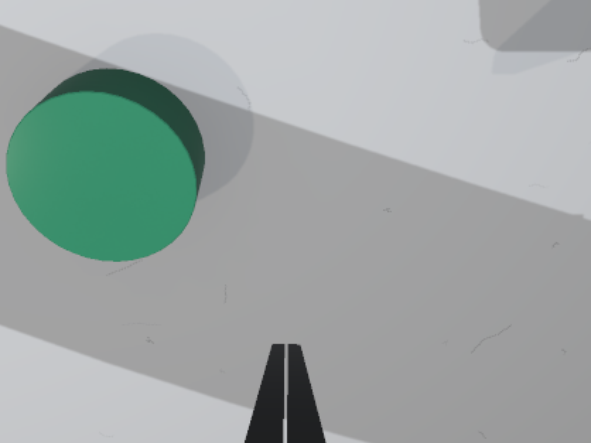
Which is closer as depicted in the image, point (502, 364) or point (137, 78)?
point (137, 78)

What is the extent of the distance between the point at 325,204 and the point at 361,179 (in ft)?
0.046

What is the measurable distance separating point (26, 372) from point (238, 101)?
133 mm

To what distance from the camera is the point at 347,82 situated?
0.170m

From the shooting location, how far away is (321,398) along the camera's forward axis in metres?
0.230

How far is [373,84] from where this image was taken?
0.558ft

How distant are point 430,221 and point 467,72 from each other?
0.159 ft

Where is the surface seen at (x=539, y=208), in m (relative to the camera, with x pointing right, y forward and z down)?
(0.079, 0.192, -0.004)

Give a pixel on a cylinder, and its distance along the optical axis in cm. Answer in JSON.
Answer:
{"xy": [108, 166], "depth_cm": 15.6}

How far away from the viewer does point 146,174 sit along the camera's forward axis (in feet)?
0.518

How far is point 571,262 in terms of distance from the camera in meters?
0.202

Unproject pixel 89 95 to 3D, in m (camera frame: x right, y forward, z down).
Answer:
(-0.051, 0.147, -0.031)

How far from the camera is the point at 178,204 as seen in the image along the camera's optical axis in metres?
0.163

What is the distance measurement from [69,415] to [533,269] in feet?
0.601

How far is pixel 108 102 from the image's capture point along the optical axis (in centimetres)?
14.8

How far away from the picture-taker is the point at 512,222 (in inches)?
7.64
